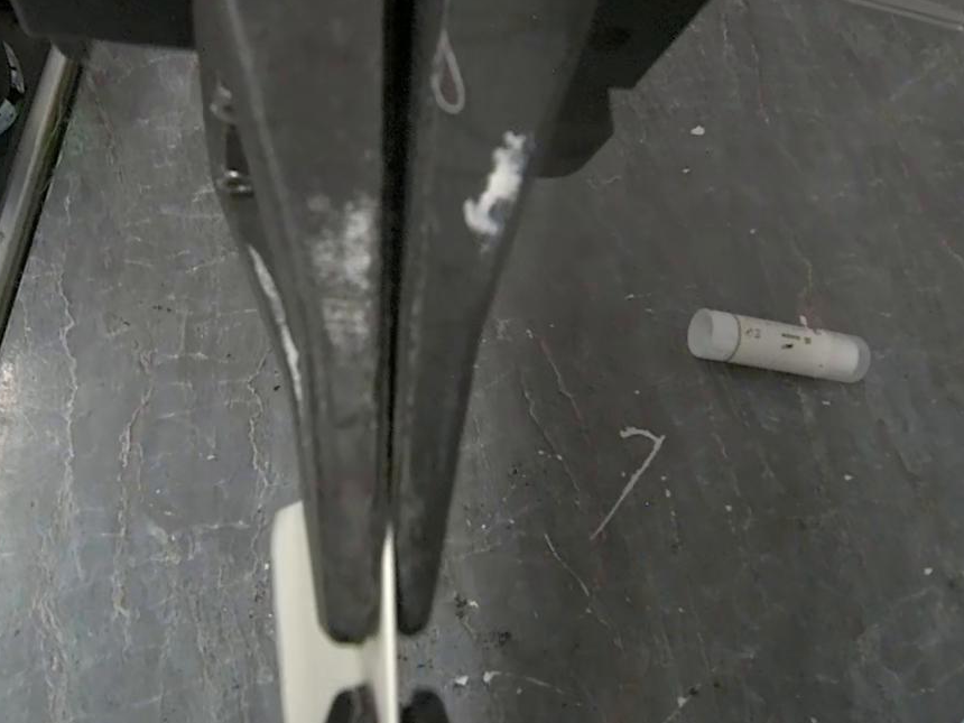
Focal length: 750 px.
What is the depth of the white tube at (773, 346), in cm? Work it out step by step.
Physical span: about 10.5 cm
Edges: (687, 330), (869, 364)
Apparent span = sqrt((869 - 687)^2 + (364 - 330)^2) = 185 px
Depth = focal length * physical span / apparent span = 750 * 10.5 / 185 = 42.6 cm
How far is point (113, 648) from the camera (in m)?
0.310
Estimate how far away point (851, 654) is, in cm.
37.6
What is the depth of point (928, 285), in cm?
48.2
